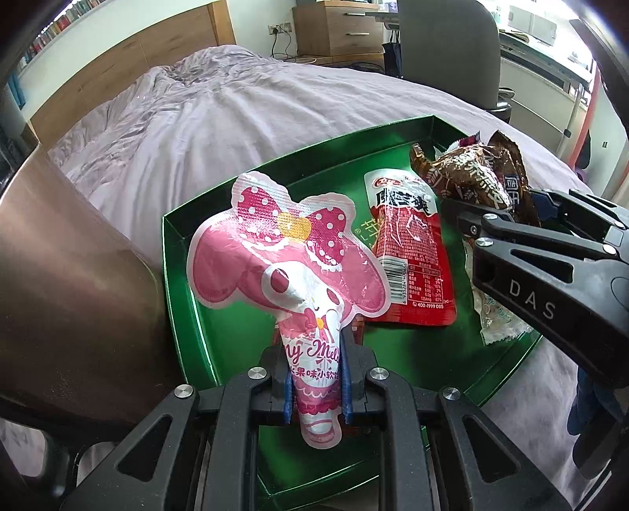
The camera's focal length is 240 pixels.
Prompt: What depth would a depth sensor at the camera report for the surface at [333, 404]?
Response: 80 mm

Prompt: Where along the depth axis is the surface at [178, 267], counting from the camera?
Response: 162 mm

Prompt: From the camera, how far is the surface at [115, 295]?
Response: 86 mm

